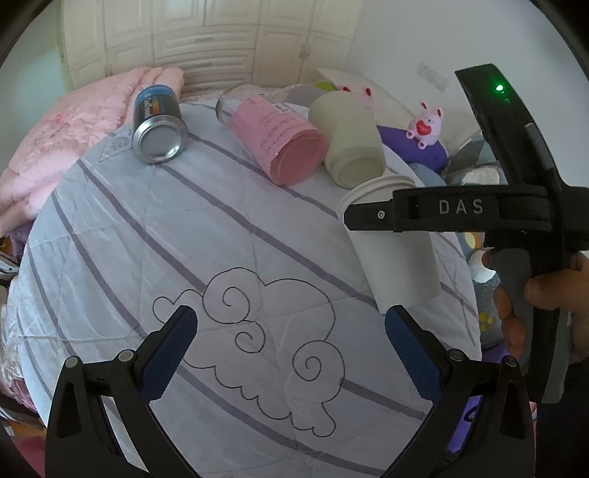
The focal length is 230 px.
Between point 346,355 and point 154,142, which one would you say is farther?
point 154,142

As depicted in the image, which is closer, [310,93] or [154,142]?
[154,142]

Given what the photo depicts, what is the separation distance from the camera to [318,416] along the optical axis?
120 mm

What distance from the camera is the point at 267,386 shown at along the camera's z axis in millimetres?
127

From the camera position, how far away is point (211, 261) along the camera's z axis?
0.168 meters

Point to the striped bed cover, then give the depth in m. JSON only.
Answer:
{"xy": [184, 228], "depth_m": 0.178}

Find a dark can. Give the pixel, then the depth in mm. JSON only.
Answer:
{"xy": [159, 123], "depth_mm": 174}

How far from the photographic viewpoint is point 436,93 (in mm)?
808

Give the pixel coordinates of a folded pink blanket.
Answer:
(74, 140)

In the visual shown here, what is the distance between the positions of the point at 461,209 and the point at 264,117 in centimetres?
17.9

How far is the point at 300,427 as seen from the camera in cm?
11.4

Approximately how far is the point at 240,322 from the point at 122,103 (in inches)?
38.82

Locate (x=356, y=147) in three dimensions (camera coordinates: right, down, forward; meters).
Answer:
(0.062, -0.088, 0.191)

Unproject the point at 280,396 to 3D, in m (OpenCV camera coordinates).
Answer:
(-0.006, 0.103, 0.124)

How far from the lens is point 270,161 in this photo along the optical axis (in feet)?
0.603

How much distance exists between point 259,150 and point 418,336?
186 millimetres

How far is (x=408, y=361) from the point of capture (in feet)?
0.253

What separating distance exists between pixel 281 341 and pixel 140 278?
0.388ft

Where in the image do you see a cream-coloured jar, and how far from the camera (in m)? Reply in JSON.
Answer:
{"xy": [350, 142], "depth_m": 0.194}

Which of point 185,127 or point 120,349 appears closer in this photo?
point 120,349

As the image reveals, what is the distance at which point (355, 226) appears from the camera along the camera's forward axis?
0.148m
